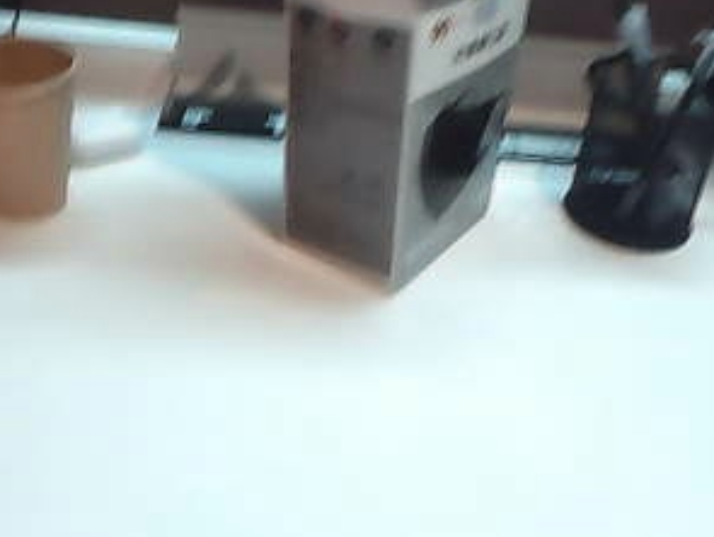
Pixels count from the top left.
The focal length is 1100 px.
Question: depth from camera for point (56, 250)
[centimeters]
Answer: about 63 cm

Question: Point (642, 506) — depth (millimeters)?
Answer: about 506 mm

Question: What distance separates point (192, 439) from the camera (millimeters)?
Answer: about 517 mm

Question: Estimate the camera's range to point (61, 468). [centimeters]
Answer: about 50 cm

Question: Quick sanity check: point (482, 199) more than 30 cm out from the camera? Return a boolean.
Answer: true

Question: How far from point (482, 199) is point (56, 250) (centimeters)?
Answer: about 26 cm

